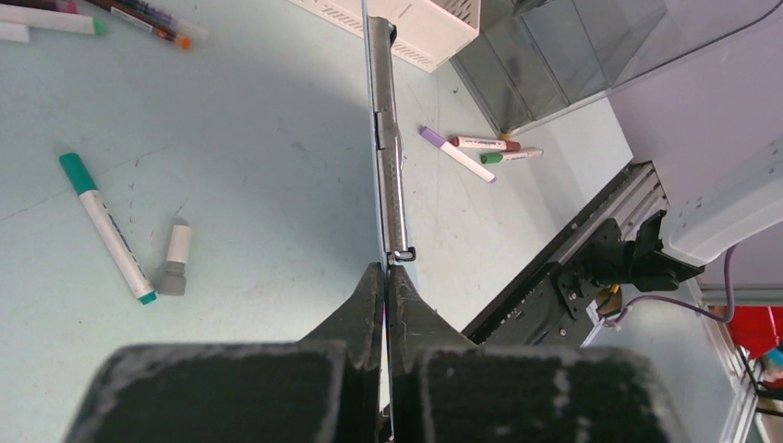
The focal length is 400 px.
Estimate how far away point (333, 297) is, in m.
0.39
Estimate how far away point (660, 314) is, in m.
0.70
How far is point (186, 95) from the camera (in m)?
0.34
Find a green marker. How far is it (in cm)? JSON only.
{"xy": [72, 163], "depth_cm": 28.7}
